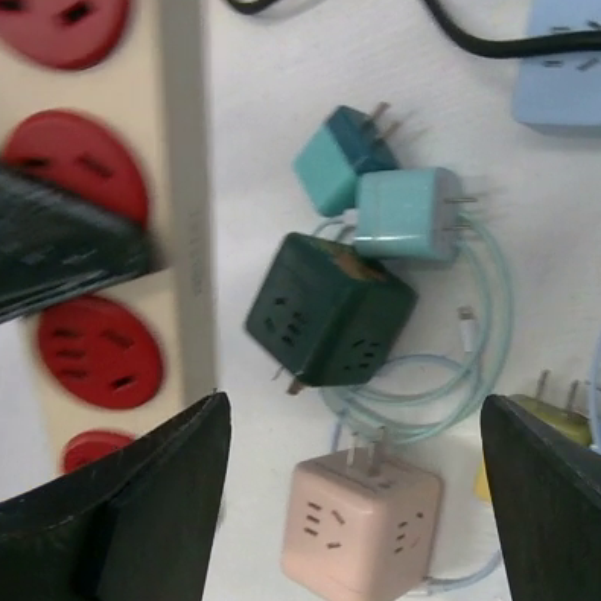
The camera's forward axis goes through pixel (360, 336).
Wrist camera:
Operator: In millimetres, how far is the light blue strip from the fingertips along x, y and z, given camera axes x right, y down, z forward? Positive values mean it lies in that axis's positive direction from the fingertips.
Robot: 84, -111, 81
